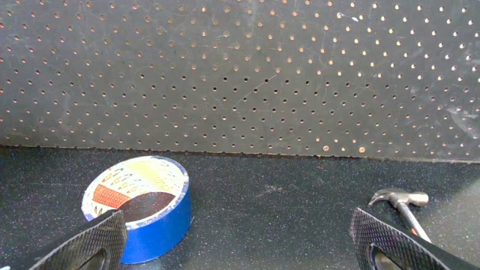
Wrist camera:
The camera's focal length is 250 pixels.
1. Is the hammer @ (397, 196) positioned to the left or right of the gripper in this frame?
Right
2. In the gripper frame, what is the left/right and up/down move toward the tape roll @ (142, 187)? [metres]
Left by 0.109 metres, then down by 0.104 metres
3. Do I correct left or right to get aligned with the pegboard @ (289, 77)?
Right
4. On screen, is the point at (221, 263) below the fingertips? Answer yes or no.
Yes
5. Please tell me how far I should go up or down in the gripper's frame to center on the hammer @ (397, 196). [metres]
Down by 0.113 metres
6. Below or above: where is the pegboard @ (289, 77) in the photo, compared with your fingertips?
Above
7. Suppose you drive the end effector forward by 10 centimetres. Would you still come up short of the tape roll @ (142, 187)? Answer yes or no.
Yes
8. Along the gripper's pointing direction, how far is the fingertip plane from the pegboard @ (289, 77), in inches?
9.0 inches
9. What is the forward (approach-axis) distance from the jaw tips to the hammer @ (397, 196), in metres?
0.138 metres
